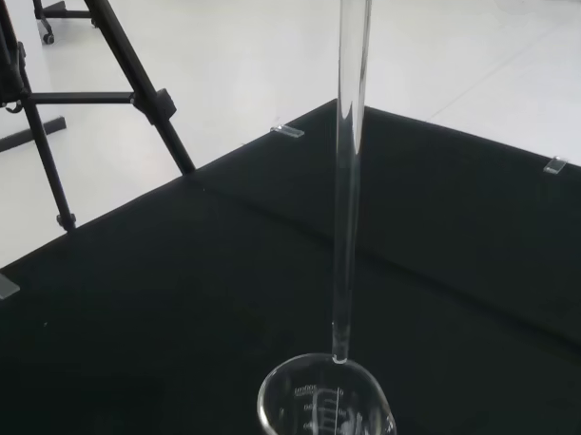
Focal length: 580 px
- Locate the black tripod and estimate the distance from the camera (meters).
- (x=131, y=64), 0.66 m
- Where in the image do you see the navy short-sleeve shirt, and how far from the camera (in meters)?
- Not visible
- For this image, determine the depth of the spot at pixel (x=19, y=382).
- ~0.44 m
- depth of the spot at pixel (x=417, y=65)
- ~3.51 m
